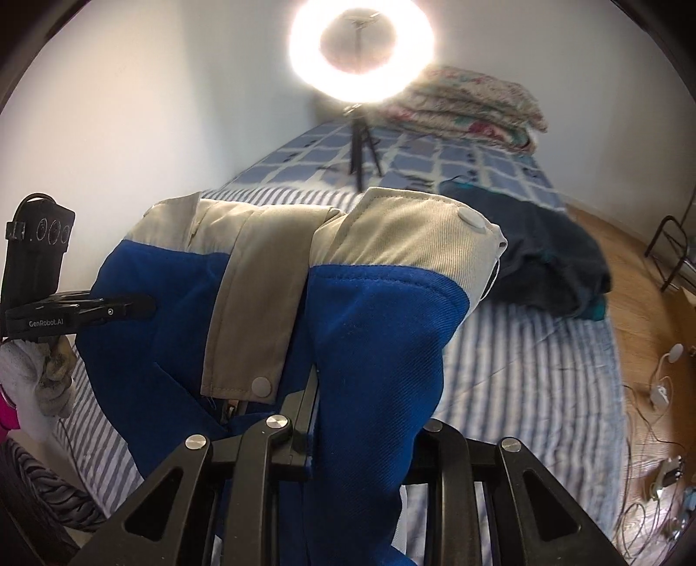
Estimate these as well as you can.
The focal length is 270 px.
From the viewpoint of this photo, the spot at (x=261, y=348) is 13.6cm away.
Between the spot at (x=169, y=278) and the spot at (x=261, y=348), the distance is 8.8cm.
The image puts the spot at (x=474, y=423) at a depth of 23.5cm.
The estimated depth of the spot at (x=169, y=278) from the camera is 15.4cm.
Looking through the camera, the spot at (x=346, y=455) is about 6.7cm away.
